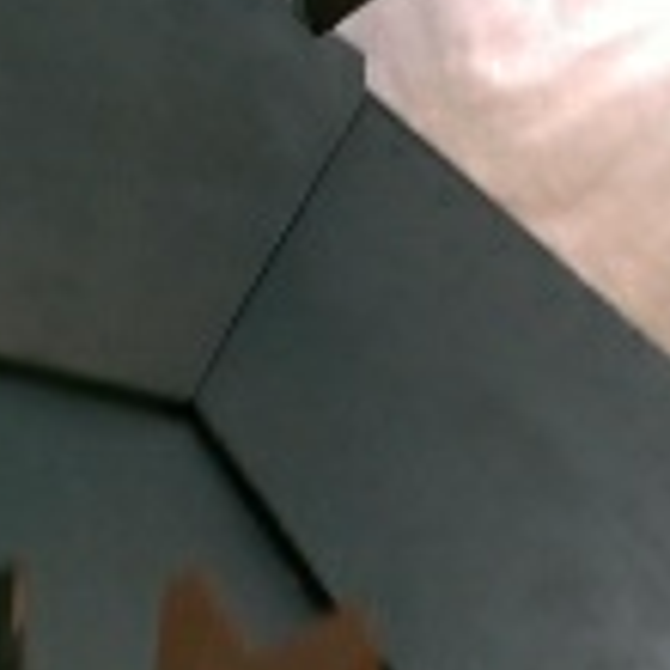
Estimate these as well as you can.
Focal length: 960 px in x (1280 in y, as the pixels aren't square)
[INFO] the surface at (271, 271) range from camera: 0.54 m
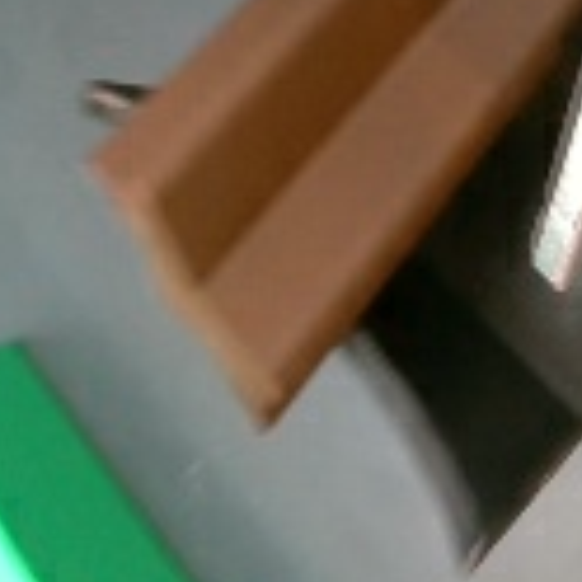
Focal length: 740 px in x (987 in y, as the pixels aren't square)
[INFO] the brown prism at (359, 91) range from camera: 0.14 m
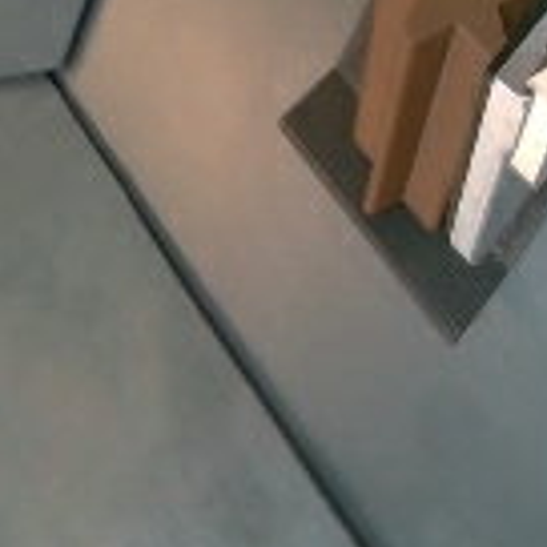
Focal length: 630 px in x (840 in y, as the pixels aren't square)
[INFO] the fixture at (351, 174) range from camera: 0.31 m
